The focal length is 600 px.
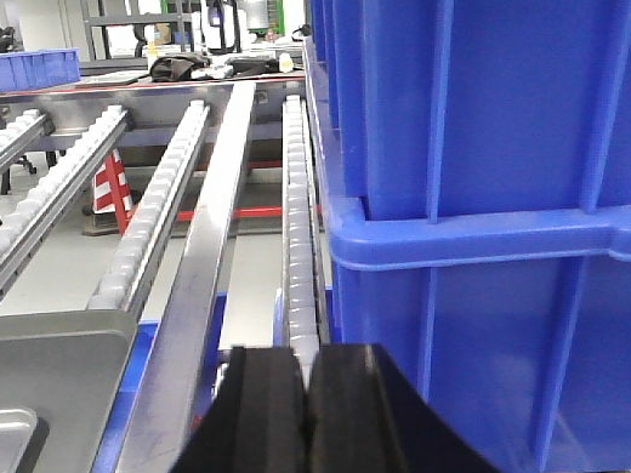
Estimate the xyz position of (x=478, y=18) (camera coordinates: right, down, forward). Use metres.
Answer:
(0.060, -0.080, 0.223)

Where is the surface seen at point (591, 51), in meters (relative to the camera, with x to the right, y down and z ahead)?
(0.105, -0.070, 0.232)

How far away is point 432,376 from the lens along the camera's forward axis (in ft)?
0.989

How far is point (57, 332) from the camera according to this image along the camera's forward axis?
0.456 m

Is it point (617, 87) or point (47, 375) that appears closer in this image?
point (617, 87)

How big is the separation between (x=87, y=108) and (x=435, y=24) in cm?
115.3

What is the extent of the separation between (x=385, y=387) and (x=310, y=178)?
777 millimetres

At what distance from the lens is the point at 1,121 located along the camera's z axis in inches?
48.46

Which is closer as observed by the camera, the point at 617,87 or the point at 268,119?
the point at 617,87

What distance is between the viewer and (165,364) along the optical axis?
39.7 centimetres

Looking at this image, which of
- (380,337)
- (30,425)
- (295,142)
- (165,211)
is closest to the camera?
(380,337)

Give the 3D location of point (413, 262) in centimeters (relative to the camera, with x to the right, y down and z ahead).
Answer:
(4.0, 1.1, 24.9)

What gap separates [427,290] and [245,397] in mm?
185

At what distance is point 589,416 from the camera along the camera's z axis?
32.1 cm

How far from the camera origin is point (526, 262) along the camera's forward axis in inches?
10.57

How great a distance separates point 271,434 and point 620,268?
0.236m

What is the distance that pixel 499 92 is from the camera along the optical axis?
0.238 m

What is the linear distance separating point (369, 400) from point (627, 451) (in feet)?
0.999

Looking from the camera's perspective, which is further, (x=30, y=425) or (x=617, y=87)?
(x=30, y=425)

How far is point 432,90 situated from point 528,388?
164 millimetres

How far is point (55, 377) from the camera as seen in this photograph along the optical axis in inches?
16.45

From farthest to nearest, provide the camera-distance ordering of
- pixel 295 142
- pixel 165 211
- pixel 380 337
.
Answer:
pixel 295 142, pixel 165 211, pixel 380 337

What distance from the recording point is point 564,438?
32.8 centimetres
